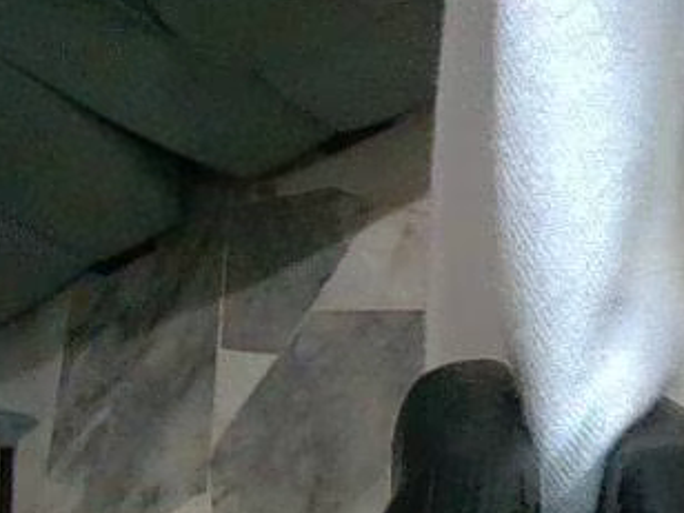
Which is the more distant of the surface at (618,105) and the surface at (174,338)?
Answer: The surface at (174,338).
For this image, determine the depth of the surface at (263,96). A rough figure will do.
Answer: 105 centimeters.
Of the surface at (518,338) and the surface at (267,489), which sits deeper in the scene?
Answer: The surface at (267,489).
